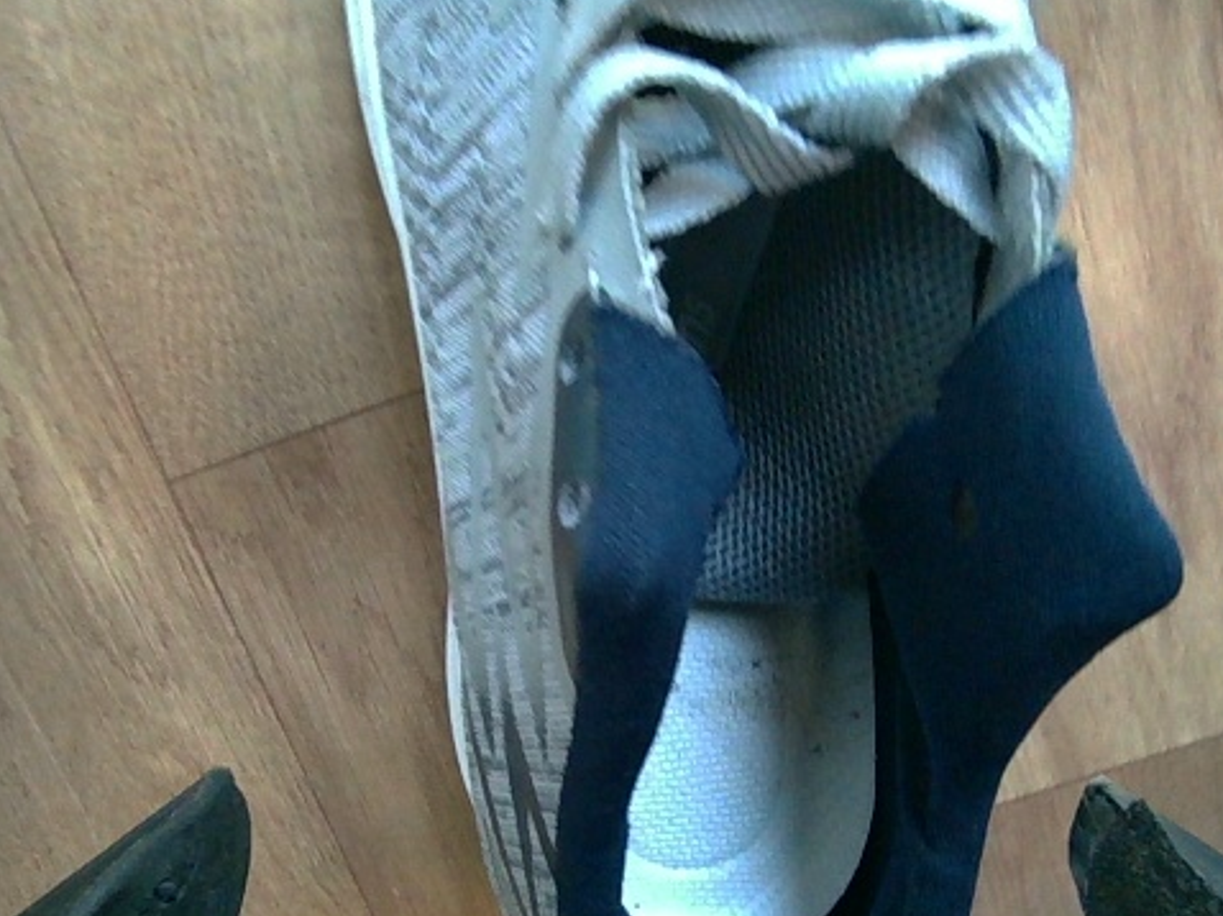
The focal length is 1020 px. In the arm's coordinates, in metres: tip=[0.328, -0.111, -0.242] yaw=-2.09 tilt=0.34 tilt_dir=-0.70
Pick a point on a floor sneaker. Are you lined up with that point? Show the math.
Floor sneaker: pixel (766, 477)
Going straight down, the gripper lands at: (642, 790)
Offset right in the image ≈ 0.025 m
Offset up in the image ≈ 0.029 m
Image right, in the arm's axes = (cos(yaw), sin(yaw)) = (cos(-2.09), sin(-2.09)) = (-0.496, -0.868)
Image up, in the arm's axes = (-sin(yaw), cos(yaw)) = (0.868, -0.496)
Move = offset right * image right + offset up * image up = 0.025 * (-0.496, -0.868) + 0.029 * (0.868, -0.496) = (0.013, -0.036) m
New position = tip + move = (0.328, -0.111) + (0.013, -0.036) = (0.341, -0.147) m
Distance to move = sqrt(0.013^2 + (-0.036)^2) = 0.038 m
Lined up (within 0.02 m)? 0.038 >= 0.02, so no
